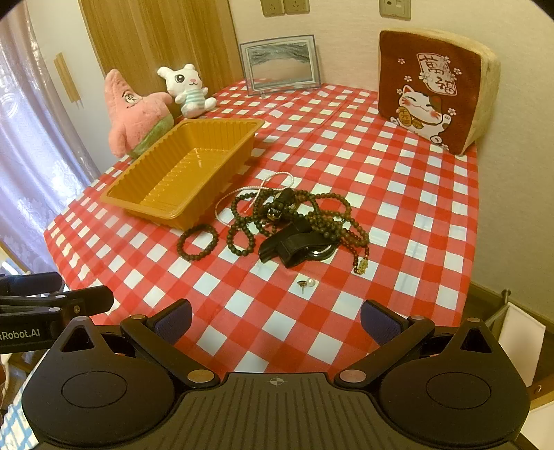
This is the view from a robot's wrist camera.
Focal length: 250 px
farther from viewpoint the spot at pixel 364,196 vs the spot at pixel 285,17 = spot at pixel 285,17
which farther the spot at pixel 282,39 or the spot at pixel 255,241 = spot at pixel 282,39
estimated depth of the spot at pixel 284,142 (centimetres) = 50.8
